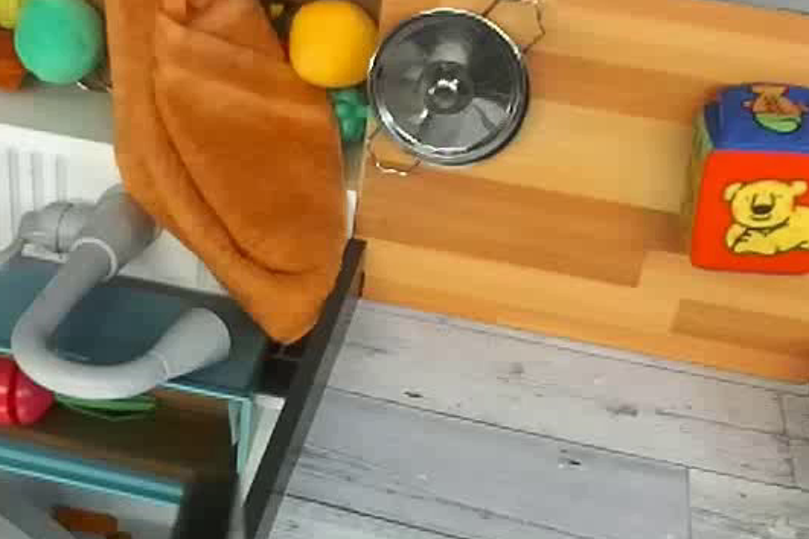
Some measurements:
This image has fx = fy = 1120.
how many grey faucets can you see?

there's just one grey faucet.

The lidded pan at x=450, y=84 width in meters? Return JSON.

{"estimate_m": 0.104}

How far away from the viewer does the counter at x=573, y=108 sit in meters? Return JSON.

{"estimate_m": 0.725}

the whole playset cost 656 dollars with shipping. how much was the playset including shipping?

656 dollars

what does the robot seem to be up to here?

tidying up a toy kitchen, maybe

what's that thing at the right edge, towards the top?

a soft toy cube with cartoon animals

